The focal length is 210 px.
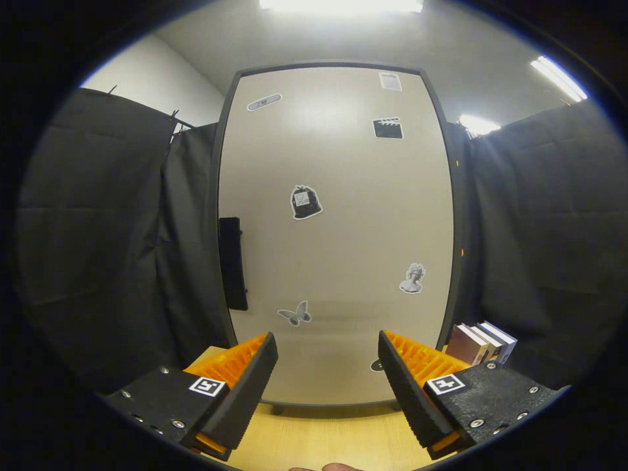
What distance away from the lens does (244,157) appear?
0.944 ft

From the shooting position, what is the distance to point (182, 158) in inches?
44.59

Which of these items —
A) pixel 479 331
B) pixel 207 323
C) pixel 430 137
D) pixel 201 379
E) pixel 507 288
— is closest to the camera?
pixel 201 379

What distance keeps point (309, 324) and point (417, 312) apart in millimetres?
169

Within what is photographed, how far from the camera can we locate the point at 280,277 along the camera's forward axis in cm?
29.4

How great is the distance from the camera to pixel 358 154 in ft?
0.91

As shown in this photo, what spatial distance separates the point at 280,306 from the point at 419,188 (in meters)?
0.28

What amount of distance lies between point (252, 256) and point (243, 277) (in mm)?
37

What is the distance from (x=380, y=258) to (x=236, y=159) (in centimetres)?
26.7

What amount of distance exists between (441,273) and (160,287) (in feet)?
4.38

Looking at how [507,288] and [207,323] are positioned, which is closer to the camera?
[507,288]

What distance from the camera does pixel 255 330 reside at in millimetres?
300

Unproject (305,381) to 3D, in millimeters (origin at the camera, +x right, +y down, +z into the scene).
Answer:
(-22, 304, 304)

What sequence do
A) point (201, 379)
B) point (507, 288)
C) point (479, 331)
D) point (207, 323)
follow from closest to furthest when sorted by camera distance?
point (201, 379), point (479, 331), point (507, 288), point (207, 323)

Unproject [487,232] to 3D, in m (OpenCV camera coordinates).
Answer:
(0.842, -0.028, 0.802)

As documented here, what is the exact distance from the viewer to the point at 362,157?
27.8 centimetres

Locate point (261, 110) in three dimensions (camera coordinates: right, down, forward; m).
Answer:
(-0.087, -0.228, 0.282)

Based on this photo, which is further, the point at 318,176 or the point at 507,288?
the point at 507,288

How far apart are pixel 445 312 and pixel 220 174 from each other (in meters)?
0.43

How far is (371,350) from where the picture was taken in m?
0.29

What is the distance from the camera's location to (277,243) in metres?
0.29

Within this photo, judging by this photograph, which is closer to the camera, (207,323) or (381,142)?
(381,142)

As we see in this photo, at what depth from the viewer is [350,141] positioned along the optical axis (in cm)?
27.7
